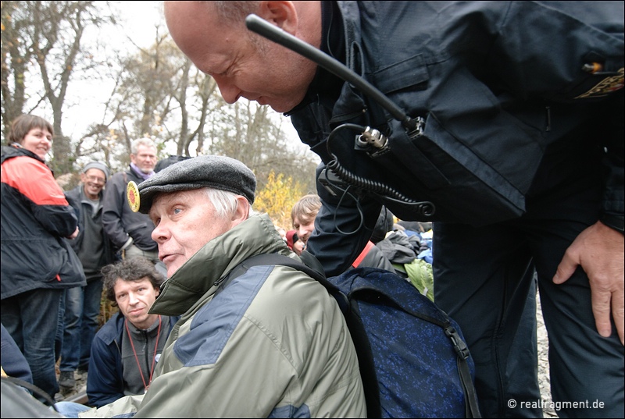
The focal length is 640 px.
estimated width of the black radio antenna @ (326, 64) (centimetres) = 1.6
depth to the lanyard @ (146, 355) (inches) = 81.7
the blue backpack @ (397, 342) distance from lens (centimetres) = 114.2
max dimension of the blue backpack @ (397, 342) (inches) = 18.5
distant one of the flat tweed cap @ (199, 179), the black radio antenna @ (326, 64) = flat tweed cap
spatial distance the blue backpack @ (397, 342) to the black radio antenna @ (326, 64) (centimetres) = 51.0
